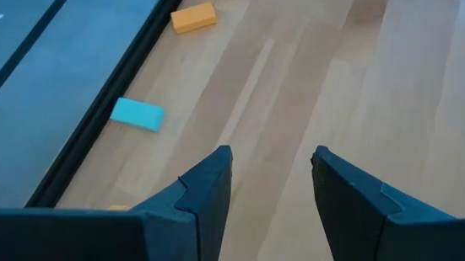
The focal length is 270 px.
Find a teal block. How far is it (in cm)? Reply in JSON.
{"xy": [135, 113], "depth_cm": 34.6}
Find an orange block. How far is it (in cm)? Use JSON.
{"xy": [195, 17], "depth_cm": 39.4}
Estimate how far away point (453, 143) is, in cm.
31.8
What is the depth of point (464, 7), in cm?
38.5
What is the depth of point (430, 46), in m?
0.366
